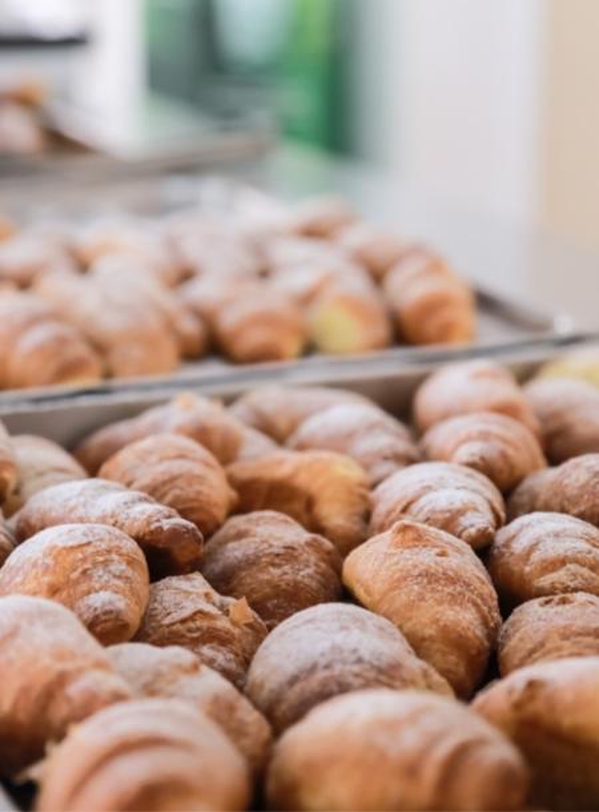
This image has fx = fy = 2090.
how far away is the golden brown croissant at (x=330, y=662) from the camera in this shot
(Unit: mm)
1025
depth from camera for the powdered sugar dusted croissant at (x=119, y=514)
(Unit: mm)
1187
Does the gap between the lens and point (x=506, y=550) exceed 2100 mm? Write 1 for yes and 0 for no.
0
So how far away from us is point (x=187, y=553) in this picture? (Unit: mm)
1171
